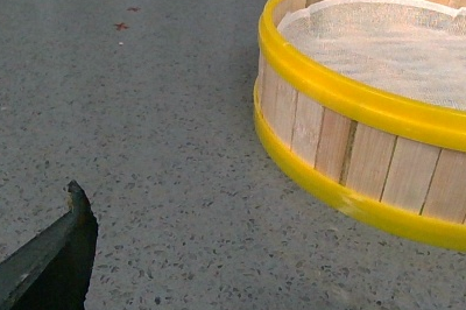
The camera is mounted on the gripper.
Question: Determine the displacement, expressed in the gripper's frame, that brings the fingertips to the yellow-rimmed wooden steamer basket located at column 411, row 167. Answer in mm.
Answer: Right: 62 millimetres, down: 45 millimetres, forward: 82 millimetres

